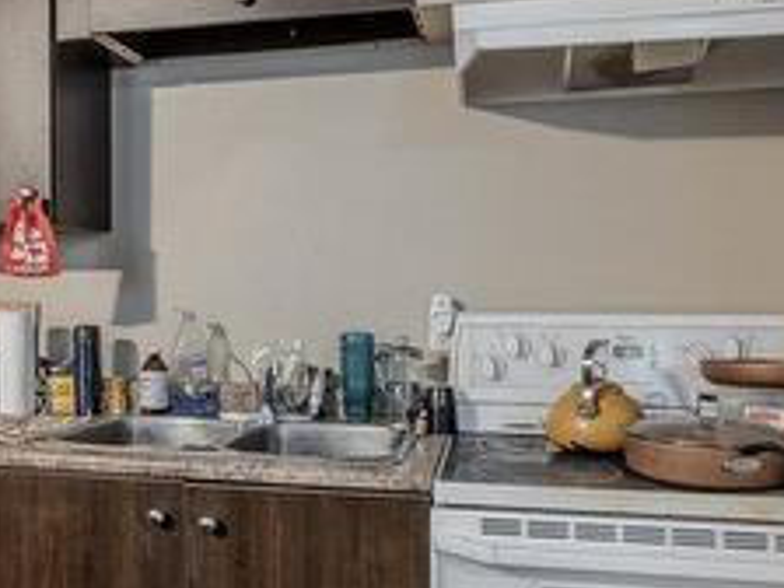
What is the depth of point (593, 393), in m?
1.583
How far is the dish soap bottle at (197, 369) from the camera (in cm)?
211.3
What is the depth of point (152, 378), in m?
2.033
